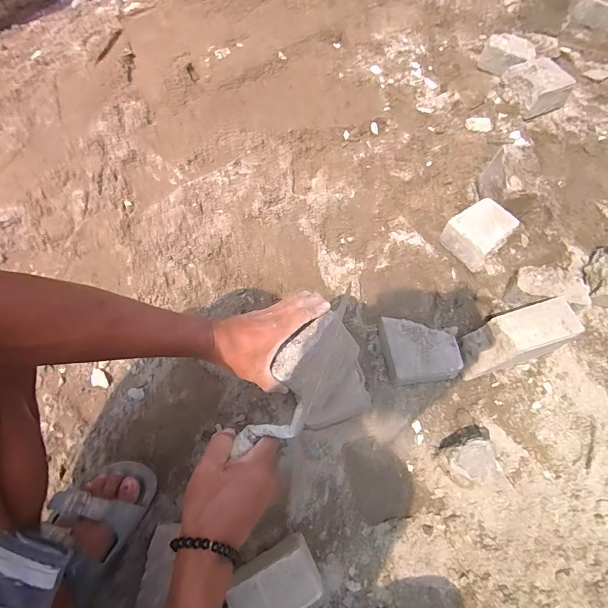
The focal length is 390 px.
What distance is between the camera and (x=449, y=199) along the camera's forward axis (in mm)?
773

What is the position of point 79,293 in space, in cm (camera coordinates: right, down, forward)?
(-19.5, -0.9, 33.6)

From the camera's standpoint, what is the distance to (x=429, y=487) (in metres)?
0.57

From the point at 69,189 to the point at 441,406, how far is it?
31.38 inches

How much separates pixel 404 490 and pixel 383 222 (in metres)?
0.47

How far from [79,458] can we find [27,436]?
241mm

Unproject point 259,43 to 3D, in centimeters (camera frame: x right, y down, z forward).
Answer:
(-10.5, -61.3, 91.3)

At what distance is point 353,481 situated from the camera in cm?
57.5

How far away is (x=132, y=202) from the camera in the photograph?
74.7cm

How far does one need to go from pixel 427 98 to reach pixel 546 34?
336 millimetres

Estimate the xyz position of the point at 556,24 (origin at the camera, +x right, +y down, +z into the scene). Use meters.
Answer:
(0.578, -0.640, 0.888)

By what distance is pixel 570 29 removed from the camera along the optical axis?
0.93 metres

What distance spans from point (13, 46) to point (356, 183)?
34.80 inches

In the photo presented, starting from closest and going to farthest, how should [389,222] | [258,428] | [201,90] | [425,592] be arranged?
[258,428], [425,592], [389,222], [201,90]

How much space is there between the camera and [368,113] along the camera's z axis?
33.61 inches

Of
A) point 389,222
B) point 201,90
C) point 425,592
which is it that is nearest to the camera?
point 425,592

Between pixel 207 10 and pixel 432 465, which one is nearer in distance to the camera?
pixel 432 465

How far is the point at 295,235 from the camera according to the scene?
0.75m

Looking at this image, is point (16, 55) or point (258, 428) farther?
point (16, 55)

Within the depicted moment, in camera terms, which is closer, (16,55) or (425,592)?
(425,592)

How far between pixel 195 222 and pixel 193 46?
0.48 meters

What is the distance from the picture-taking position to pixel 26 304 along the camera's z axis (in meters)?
0.30

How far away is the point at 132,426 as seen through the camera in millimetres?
615
